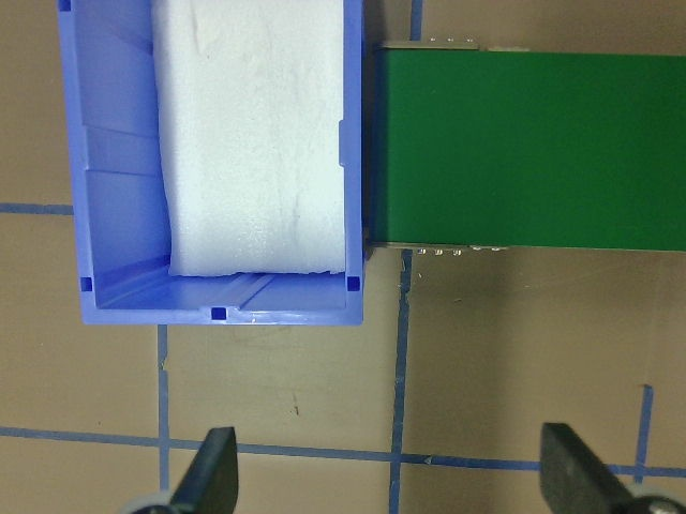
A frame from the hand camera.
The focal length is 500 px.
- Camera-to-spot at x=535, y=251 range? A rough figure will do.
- Approximately 0.47m.
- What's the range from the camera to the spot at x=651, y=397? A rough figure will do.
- Roughly 0.48m from the viewpoint.
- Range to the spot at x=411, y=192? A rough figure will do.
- It's roughly 0.40m from the lens.
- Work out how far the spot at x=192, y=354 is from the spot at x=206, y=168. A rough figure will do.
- Straight line: 0.19m.
